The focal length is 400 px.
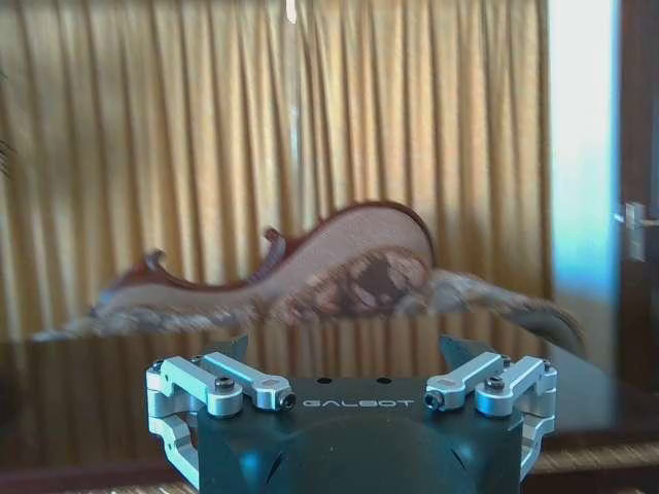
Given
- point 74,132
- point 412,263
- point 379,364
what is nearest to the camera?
point 379,364

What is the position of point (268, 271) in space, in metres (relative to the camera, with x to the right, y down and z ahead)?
(-0.281, 0.105, 1.996)

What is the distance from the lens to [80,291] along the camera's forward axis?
249.3cm

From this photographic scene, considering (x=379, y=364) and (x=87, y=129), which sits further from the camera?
(x=87, y=129)

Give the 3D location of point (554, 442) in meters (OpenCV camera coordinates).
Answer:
(0.224, 0.188, 0.390)

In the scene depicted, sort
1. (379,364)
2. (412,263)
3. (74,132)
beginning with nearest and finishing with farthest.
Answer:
(379,364) → (412,263) → (74,132)

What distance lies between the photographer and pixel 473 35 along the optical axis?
2559mm

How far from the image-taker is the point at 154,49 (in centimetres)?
239.4

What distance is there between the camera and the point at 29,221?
241.6cm

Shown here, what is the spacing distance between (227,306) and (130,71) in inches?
63.74

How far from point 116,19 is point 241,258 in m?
1.600

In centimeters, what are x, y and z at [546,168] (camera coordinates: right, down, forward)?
(143.5, -53.1, 260.2)

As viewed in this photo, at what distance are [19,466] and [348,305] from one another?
1398 millimetres

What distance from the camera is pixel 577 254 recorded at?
80.11 inches

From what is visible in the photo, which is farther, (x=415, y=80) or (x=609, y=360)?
(x=415, y=80)

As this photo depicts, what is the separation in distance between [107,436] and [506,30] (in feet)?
9.952

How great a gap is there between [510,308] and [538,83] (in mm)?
2050

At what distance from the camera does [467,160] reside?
103.16 inches

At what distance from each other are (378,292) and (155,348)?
1.153 m

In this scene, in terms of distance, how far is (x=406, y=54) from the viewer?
99.72 inches

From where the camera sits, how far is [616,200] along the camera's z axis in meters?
1.744

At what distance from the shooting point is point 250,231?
2.518 m
